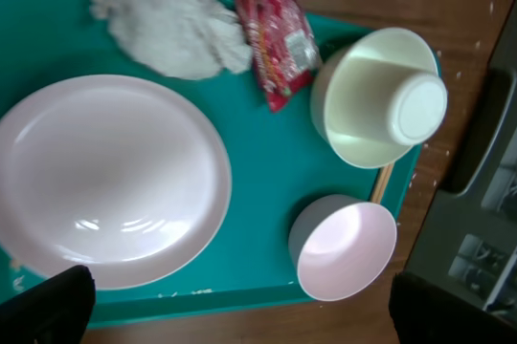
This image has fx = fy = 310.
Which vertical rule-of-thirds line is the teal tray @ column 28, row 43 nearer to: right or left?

left

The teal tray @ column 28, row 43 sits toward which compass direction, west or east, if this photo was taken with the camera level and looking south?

east

